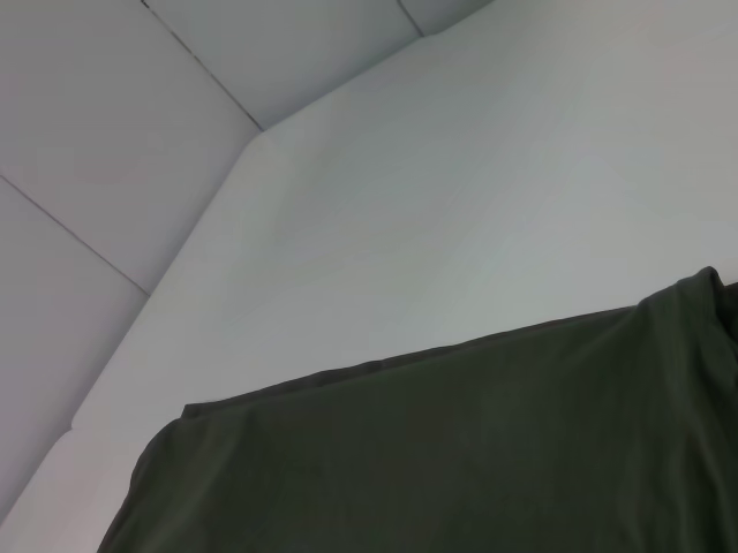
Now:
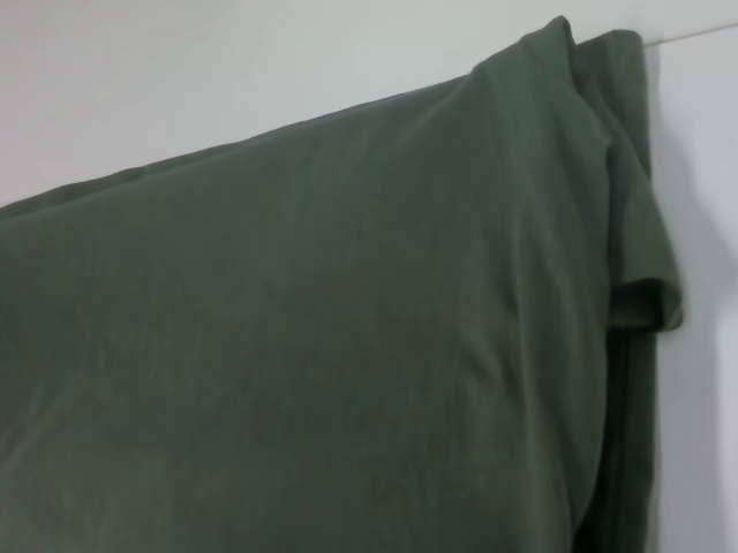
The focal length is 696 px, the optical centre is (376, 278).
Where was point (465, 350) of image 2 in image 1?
[620, 530]
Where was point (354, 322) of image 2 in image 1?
[533, 498]
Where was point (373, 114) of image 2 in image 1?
[558, 332]
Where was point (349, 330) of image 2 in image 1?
[529, 505]
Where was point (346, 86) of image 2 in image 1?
[539, 309]
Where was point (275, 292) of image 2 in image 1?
[473, 468]
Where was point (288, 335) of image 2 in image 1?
[481, 505]
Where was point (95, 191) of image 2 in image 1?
[345, 378]
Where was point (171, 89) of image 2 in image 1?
[406, 303]
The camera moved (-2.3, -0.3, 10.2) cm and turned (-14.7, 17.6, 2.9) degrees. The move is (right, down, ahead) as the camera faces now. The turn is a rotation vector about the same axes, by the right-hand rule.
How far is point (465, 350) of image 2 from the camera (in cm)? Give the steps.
In image 1: (620, 530)
Lens distortion: small
Without the rotation = (620, 530) rotated by (14.7, -17.6, -2.9) degrees = (396, 326)
Disparity in x = 396 - 465 = -69 px
Pixels from centre = 396 - 376 = 20 px
Depth = (focal length · move right - pixels from centre · move ahead) / disparity = (696 · (-2.3) - 20 · 10.2) / (-69) = (-1600.8 - 204) / (-69) = -1804.8 / (-69) = 26.2 cm
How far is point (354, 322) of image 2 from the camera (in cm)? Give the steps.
In image 1: (533, 498)
Lens distortion: small
Without the rotation = (533, 498) rotated by (14.7, -17.6, -2.9) degrees = (319, 306)
Disparity in x = 319 - 354 = -35 px
Pixels from centre = 319 - 376 = -57 px
Depth = (focal length · move right - pixels from centre · move ahead) / disparity = (696 · (-2.3) - (-57) · 10.2) / (-35) = (-1600.8 - (-581.4)) / (-35) = -1019.4 / (-35) = 29.1 cm
